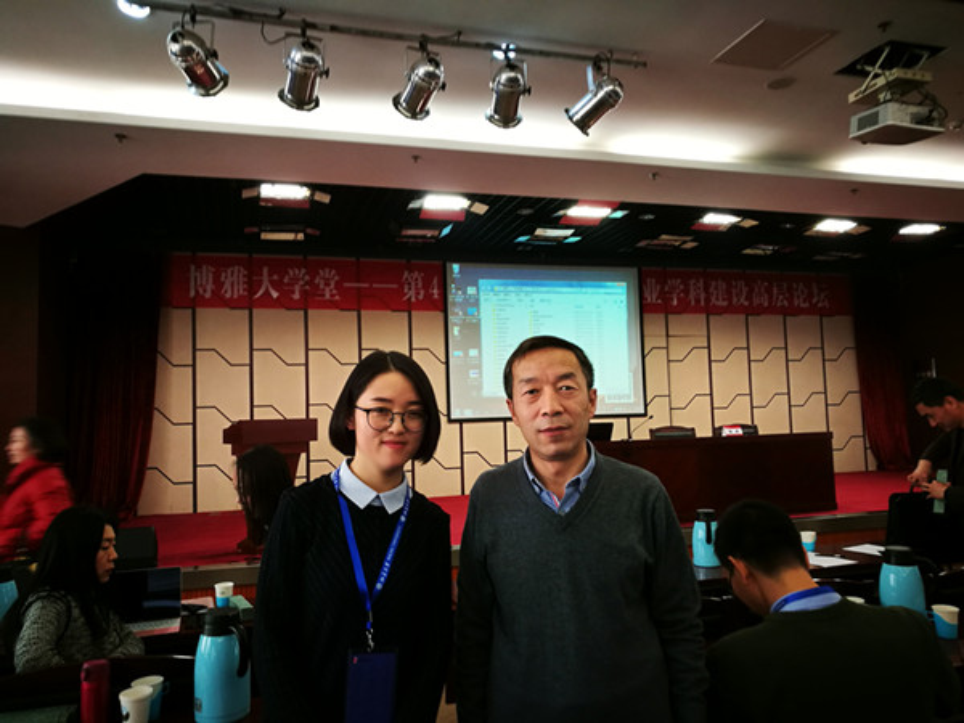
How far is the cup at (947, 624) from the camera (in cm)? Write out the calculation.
Opposite edges: (945, 604), (945, 639)
Real span ~ 11.4 cm
Apparent span = 639 - 604 = 35 px
Focal length ~ 750 px
Depth = focal length * real span / apparent span = 750 * 11.4 / 35 = 244.3 cm
